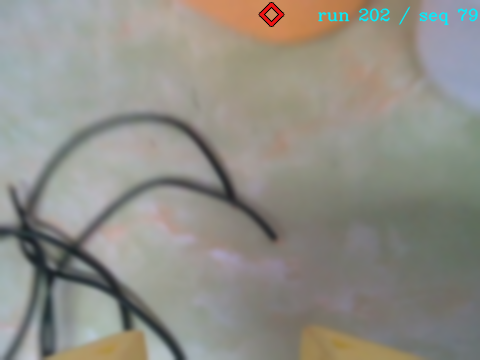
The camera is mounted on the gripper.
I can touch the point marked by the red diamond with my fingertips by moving 21 millimeters right, 86 millimeters up and 98 millimeters forward.
